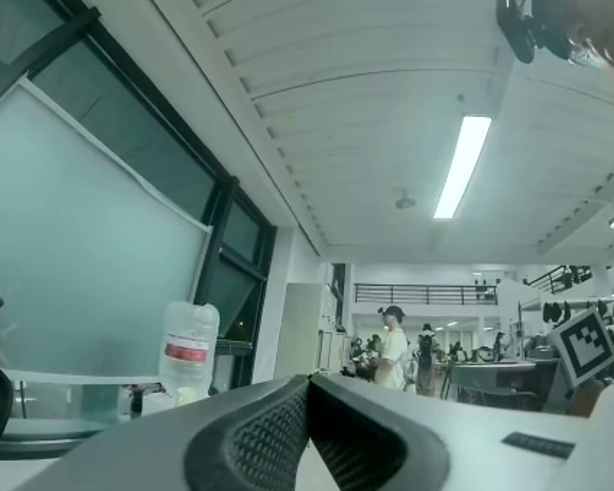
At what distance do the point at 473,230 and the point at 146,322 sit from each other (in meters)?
3.749

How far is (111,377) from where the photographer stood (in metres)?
0.847

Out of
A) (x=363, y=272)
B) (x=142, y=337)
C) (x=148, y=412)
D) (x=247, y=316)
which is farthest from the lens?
(x=363, y=272)

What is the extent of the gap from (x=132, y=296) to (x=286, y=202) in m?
1.773

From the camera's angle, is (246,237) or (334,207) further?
(334,207)

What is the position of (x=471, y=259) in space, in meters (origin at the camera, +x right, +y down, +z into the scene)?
(2.590, 0.157, 2.994)

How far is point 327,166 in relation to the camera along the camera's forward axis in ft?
7.172

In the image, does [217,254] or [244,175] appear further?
[244,175]

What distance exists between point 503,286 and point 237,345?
6248 millimetres

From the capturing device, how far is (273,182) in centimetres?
218.4

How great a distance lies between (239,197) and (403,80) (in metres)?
1.776

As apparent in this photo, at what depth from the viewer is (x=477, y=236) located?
2.763m

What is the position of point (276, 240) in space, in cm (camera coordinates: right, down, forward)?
(-37.8, -6.7, 272.0)

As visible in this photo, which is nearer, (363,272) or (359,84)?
(359,84)

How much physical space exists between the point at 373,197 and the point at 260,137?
54.95 inches

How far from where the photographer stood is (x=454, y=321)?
15.849 ft

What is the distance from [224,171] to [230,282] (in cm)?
107.0

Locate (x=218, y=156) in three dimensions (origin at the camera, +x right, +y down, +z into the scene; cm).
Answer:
(-75.8, -78.9, 179.3)

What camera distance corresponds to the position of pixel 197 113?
55.16 inches

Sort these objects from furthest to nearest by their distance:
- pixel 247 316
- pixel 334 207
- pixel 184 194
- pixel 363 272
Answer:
pixel 363 272, pixel 334 207, pixel 247 316, pixel 184 194

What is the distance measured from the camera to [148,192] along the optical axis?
4.033 ft

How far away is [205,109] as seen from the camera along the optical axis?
137.0 centimetres

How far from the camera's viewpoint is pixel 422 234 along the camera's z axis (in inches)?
119.02
